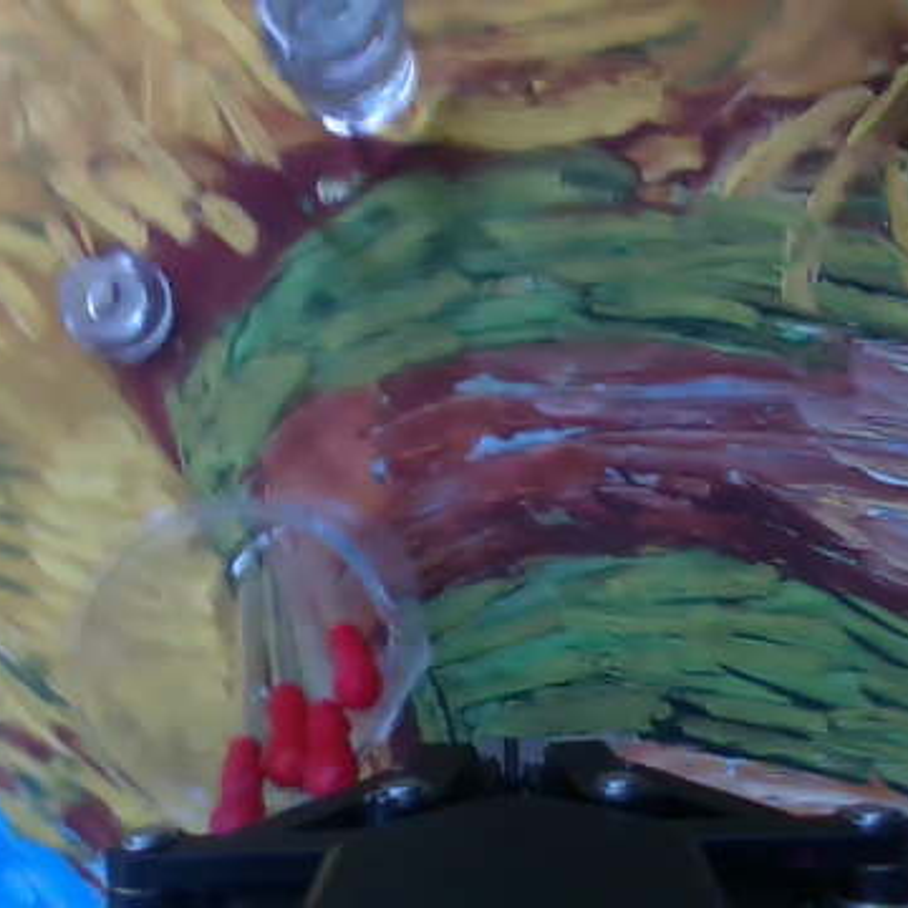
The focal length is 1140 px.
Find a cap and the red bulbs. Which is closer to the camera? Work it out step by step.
Cap: pixel (117, 301), depth ≈ 40.1 cm
Red bulbs: pixel (329, 755), depth ≈ 29.4 cm
Comparison: 29.4 < 40.1
Answer: red bulbs
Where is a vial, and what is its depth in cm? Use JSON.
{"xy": [339, 59], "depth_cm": 34.0}
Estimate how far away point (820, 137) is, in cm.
40.4
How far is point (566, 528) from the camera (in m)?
0.404
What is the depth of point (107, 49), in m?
0.404
